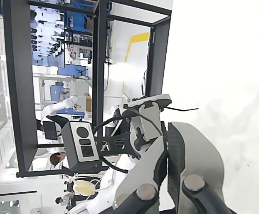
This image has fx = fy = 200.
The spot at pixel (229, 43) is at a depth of 33.0 centimeters.
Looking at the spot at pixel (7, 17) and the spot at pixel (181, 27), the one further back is the spot at pixel (7, 17).
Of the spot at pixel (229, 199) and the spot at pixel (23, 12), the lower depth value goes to the spot at pixel (229, 199).
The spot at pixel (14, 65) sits 89.4 centimeters from the camera.
